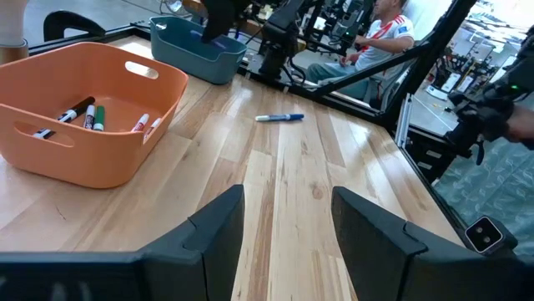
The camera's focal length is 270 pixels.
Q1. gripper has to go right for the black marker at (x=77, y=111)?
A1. no

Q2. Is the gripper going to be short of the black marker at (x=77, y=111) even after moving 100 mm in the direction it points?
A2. yes

